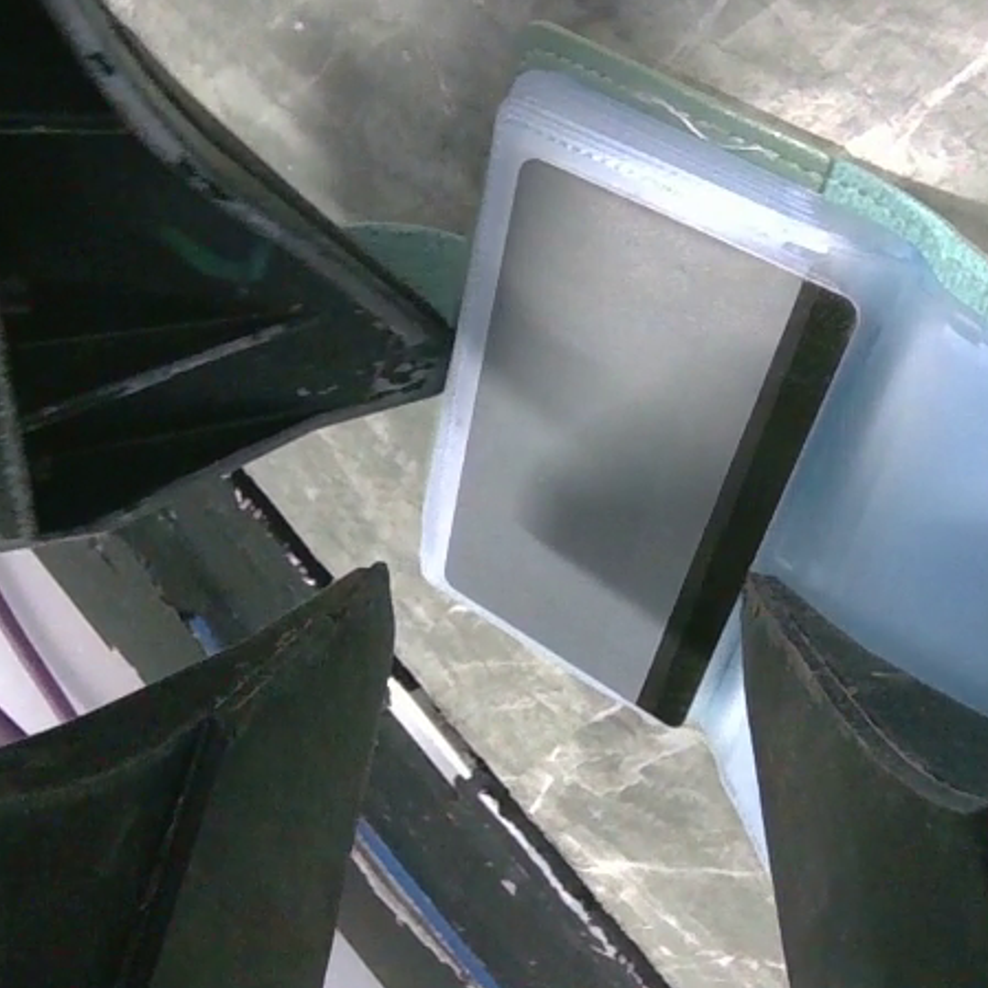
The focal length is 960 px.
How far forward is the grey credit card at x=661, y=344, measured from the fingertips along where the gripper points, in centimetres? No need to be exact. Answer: 2 centimetres.
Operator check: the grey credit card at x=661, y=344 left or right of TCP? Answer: Right.
